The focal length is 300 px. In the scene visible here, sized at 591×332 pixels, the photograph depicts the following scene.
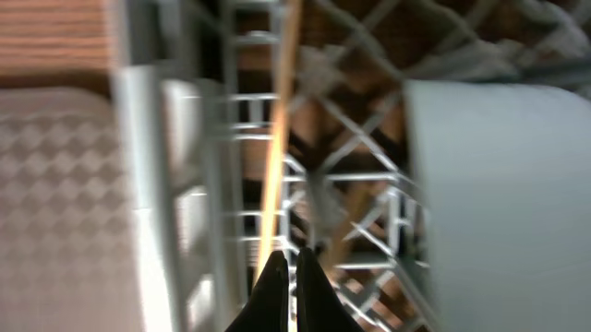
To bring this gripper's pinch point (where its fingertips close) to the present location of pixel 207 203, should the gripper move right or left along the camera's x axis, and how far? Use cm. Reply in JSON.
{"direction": "left", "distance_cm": 3.6}

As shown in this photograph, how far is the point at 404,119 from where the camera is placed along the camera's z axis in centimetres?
17.7

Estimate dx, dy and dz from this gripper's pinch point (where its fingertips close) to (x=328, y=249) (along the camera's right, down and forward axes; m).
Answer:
(0.022, 0.017, 0.087)

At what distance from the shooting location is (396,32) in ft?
0.554

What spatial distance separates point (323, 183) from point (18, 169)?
194 mm

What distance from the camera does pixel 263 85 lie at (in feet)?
0.569

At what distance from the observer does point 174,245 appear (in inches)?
3.84

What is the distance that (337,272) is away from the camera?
18.7cm

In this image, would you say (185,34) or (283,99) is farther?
(283,99)

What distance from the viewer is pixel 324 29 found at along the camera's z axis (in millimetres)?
169

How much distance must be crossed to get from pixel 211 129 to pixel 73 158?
117 mm

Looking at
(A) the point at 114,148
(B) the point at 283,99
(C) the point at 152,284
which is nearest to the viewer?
(C) the point at 152,284

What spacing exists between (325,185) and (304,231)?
0.107 ft

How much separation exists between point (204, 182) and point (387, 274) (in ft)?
0.415

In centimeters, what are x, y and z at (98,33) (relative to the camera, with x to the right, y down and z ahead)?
(-11.6, -7.9, 17.8)

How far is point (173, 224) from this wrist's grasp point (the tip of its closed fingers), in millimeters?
42

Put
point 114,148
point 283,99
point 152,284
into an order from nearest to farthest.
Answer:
point 152,284
point 283,99
point 114,148

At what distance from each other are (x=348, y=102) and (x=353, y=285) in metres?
0.115

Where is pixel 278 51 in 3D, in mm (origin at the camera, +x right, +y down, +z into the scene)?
(-8, -65, 171)

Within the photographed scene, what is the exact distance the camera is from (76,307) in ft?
0.669

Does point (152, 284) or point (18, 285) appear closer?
point (152, 284)

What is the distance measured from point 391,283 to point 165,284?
0.497 ft

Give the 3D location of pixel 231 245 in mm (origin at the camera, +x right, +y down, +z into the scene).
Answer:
(-33, 44, 163)

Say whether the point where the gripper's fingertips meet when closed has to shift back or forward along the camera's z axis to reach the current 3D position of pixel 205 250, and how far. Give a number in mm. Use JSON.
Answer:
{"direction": "forward", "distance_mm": 32}

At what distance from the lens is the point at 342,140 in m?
0.179

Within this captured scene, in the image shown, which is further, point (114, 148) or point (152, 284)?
point (114, 148)

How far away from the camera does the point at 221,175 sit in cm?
14.6
